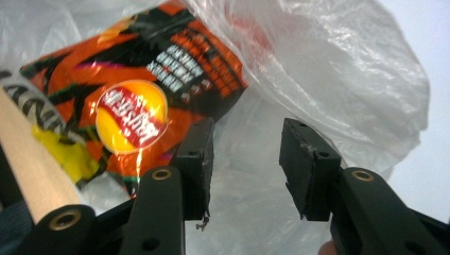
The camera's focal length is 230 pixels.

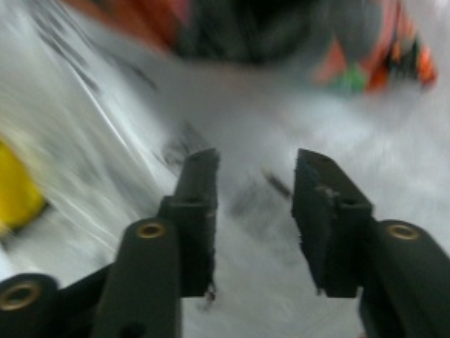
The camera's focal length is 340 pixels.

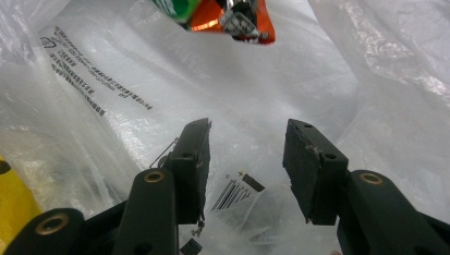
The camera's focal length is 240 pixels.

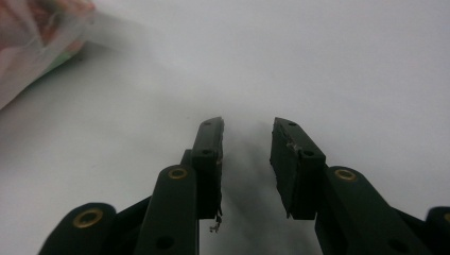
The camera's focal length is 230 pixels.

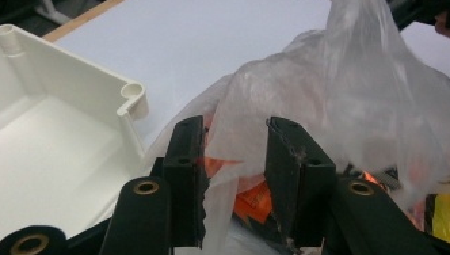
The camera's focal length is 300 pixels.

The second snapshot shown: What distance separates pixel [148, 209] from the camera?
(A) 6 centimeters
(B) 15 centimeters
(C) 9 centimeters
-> (B)
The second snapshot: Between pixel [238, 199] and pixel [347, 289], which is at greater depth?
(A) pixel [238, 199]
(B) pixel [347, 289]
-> (A)
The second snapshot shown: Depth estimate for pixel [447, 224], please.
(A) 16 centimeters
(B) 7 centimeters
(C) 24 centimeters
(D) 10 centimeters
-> (A)
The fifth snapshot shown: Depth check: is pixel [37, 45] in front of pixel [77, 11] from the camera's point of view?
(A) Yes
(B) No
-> (A)
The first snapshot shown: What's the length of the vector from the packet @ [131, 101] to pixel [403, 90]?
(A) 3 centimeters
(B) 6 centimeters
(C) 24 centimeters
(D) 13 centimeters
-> (C)
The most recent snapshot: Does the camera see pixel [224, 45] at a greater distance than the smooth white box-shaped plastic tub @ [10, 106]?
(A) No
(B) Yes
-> (B)
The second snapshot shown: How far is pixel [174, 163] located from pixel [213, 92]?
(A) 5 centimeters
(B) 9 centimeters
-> (A)
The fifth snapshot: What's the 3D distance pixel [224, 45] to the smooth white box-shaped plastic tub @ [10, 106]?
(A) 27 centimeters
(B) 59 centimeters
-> (A)
